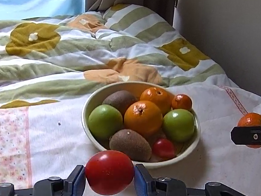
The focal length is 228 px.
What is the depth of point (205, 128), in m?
0.407
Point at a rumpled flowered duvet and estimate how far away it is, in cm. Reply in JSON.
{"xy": [22, 53], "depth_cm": 87.4}
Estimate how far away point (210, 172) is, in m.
0.334
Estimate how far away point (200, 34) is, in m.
1.226
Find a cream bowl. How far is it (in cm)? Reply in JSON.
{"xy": [191, 145], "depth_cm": 32.9}
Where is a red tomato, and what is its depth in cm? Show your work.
Pixel: (109, 172)
Endpoints: (88, 183), (131, 161)
Span in pixels = sqrt((131 - 88)^2 + (183 - 161)^2) = 48 px
Actual span: about 3.1 cm
Distance = focal length * actual span / span in pixels = 228 * 3.1 / 48 = 14.7 cm
